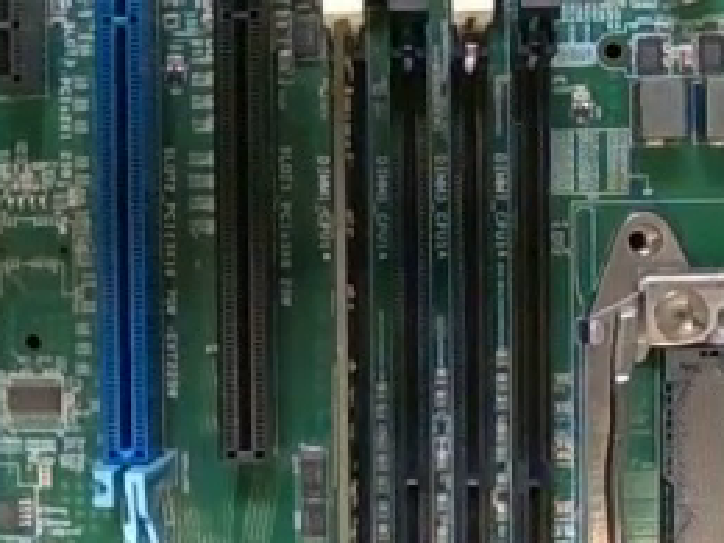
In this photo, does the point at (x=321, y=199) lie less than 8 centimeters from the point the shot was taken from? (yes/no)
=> No
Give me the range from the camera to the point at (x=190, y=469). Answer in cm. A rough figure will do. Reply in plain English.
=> 19 centimeters, roughly.
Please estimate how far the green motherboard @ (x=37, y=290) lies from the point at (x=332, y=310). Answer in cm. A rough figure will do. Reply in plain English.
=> About 5 centimeters, straight-line.
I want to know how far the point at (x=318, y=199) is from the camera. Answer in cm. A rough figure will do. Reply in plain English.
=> 19 centimeters, roughly.
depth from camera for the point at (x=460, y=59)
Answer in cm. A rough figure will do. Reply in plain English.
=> That's 18 centimeters.
